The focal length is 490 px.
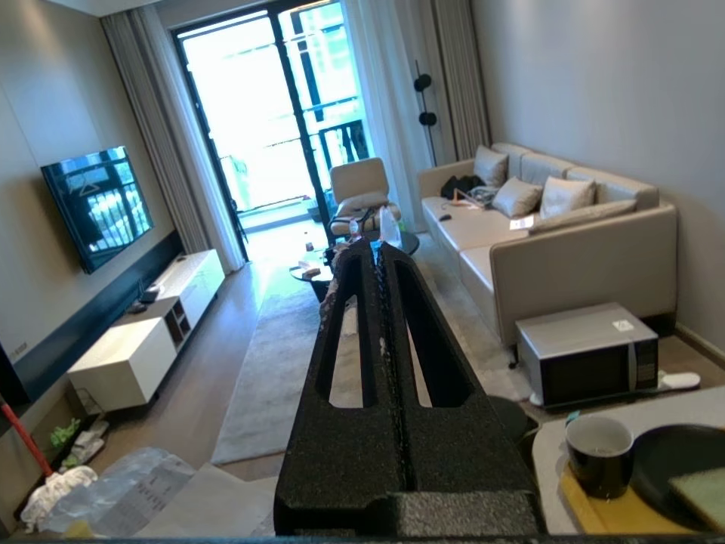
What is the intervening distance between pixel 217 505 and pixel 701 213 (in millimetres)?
2147

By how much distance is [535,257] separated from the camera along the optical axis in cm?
230.8

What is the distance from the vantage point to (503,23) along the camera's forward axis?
12.227 feet

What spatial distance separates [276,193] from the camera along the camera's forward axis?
5107mm

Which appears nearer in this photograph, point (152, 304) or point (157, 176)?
point (152, 304)

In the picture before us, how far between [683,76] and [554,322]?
43.55 inches

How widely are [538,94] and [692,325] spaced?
183.0cm

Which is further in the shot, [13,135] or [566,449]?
[13,135]

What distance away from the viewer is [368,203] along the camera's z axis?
4.726m

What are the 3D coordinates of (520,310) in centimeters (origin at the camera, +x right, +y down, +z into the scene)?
(75.2, 18.3, 239.6)

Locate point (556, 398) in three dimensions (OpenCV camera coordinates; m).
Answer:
(0.823, 0.539, 2.132)

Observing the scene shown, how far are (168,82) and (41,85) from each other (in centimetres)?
136.4

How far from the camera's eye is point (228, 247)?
16.319ft

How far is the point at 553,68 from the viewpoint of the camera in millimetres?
3082

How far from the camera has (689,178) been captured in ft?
6.935

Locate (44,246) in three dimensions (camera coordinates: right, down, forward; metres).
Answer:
(-1.945, -0.155, 2.866)

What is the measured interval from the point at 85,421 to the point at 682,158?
11.087 feet

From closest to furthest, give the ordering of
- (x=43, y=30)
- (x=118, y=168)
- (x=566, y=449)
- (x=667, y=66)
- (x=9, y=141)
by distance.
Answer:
(x=566, y=449)
(x=667, y=66)
(x=9, y=141)
(x=43, y=30)
(x=118, y=168)

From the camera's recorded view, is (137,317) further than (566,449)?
Yes

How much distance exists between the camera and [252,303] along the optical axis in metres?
4.334

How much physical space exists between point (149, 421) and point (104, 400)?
29.6cm

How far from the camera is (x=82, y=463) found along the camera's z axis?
2.565 meters

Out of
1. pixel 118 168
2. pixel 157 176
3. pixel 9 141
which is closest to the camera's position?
pixel 9 141
